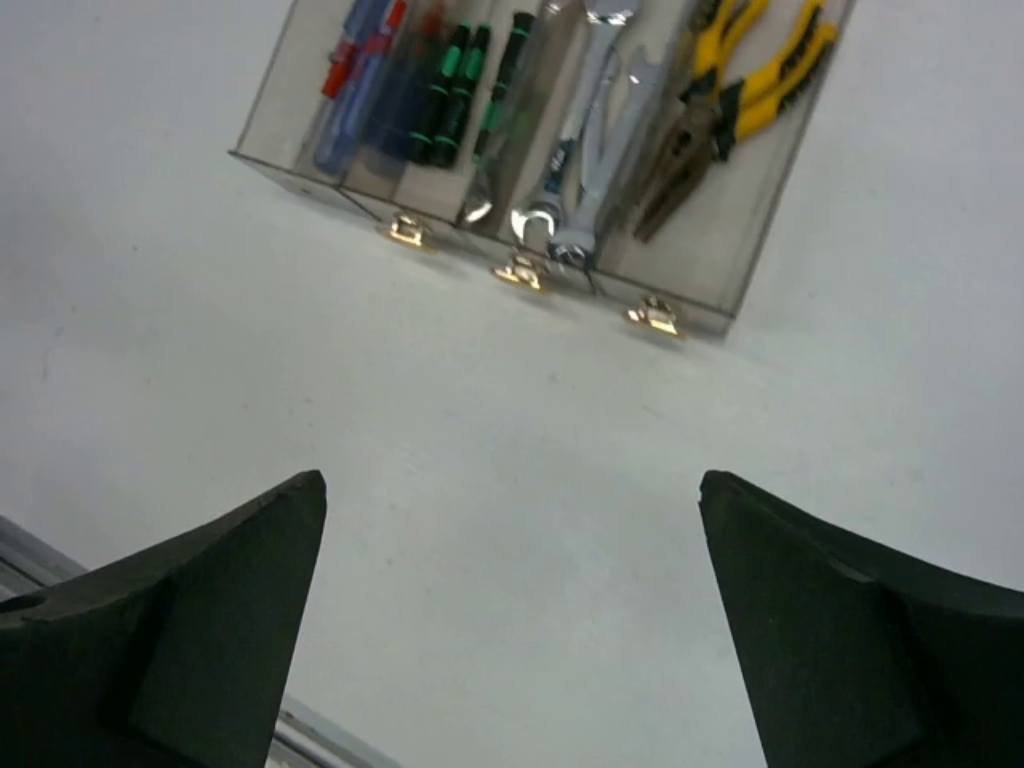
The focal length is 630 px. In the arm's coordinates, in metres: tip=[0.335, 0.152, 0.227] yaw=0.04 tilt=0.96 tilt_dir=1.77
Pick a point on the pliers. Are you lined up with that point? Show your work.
Pliers: at (720, 116)
Going straight down, the gripper lands at: (605, 464)
Offset right in the image ≈ 0.074 m
Offset up in the image ≈ 0.197 m
Image right, in the arm's axes = (cos(yaw), sin(yaw)) = (cos(0.04), sin(0.04)) = (0.999, 0.040)
Image up, in the arm's axes = (-sin(yaw), cos(yaw)) = (-0.040, 0.999)
Move = offset right × image right + offset up × image up = 0.074 × (0.999, 0.040) + 0.197 × (-0.040, 0.999) = (0.066, 0.200) m
New position = tip + move = (0.335, 0.152) + (0.066, 0.200) = (0.401, 0.352) m
Length of the move = √(0.066² + 0.200²) = 0.211 m
Lined up (within 0.02 m)? 0.211 ≥ 0.02, so no
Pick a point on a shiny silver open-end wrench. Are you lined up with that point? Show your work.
Shiny silver open-end wrench: at (524, 215)
Going straight down, the gripper lands at: (605, 464)
Offset right in the image ≈ -0.046 m
Offset up in the image ≈ 0.156 m
Image right, in the arm's axes = (cos(yaw), sin(yaw)) = (cos(0.04), sin(0.04)) = (0.999, 0.040)
Image up, in the arm's axes = (-sin(yaw), cos(yaw)) = (-0.040, 0.999)
Move = offset right × image right + offset up × image up = -0.046 × (0.999, 0.040) + 0.156 × (-0.040, 0.999) = (-0.052, 0.154) m
New position = tip + move = (0.335, 0.152) + (-0.052, 0.154) = (0.283, 0.306) m
Length of the move = √((-0.052)² + 0.154²) = 0.163 m
Lined up (within 0.02 m)? 0.163 ≥ 0.02, so no
